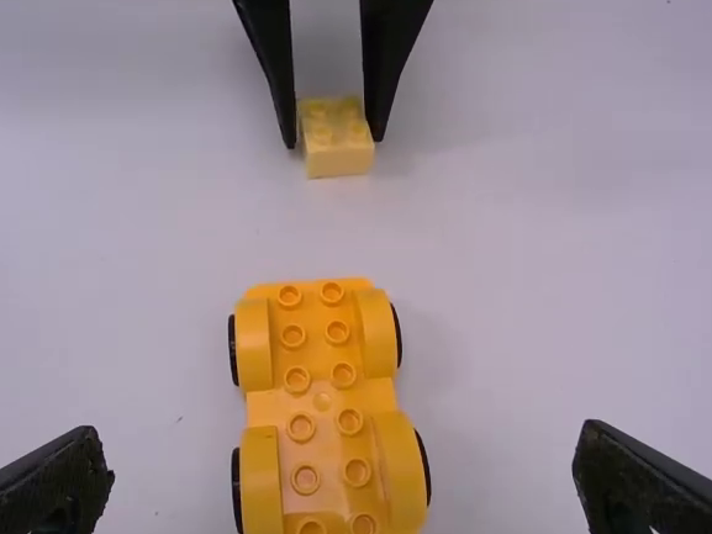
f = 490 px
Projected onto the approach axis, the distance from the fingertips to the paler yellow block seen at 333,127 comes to 167 millimetres.
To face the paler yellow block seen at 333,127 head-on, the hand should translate 3 millimetres to the left and 35 millimetres up.
